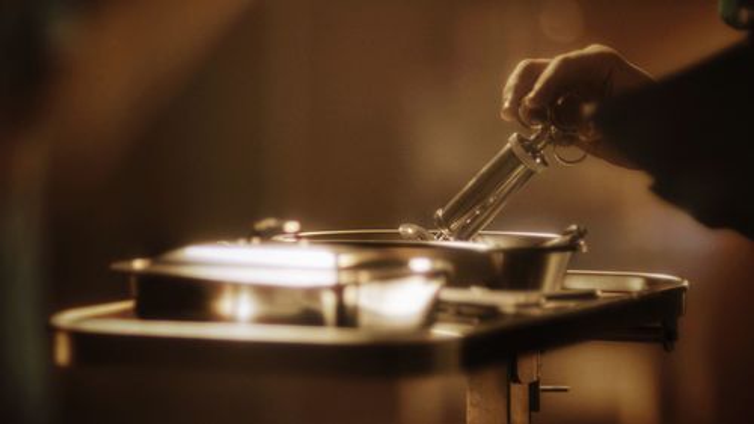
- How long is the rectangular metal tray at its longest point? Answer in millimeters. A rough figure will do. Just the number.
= 447
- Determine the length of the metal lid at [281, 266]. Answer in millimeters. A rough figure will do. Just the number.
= 256
